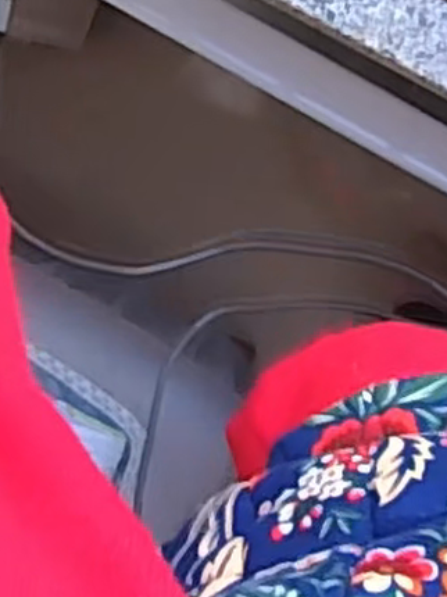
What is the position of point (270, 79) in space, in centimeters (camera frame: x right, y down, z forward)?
(3.8, -17.9, 79.6)

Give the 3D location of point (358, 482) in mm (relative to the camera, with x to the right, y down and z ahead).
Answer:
(46, 61, 336)

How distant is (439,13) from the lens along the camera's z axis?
64.7 centimetres

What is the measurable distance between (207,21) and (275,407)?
0.372m

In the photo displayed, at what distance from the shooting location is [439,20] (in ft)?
2.126

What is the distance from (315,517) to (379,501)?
0.88 inches

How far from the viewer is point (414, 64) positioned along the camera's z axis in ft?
2.149

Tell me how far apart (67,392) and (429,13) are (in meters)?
0.543

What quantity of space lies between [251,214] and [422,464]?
143.0 centimetres

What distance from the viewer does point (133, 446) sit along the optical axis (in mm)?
1016

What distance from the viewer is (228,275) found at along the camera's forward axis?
1298 millimetres

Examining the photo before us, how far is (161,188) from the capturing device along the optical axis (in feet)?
5.185

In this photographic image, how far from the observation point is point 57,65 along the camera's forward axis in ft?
4.376

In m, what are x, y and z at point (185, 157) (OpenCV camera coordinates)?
(-0.061, -0.229, 1.600)

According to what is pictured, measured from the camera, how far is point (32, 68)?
4.317 ft

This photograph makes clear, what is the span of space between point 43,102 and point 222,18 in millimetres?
612

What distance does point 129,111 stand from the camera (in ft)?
4.759
